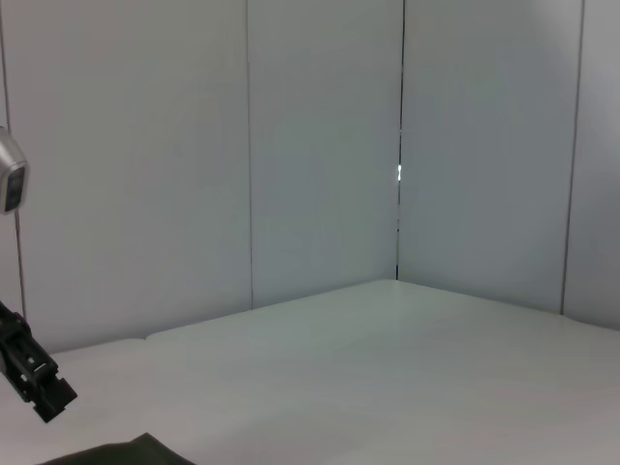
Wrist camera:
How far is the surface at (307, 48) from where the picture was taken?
~43.0 inches
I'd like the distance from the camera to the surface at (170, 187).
~37.7 inches
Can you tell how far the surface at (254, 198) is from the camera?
~41.9 inches
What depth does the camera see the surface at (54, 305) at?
~34.3 inches
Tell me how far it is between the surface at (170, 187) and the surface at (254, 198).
~6.4 inches
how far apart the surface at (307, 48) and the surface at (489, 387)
~27.0 inches
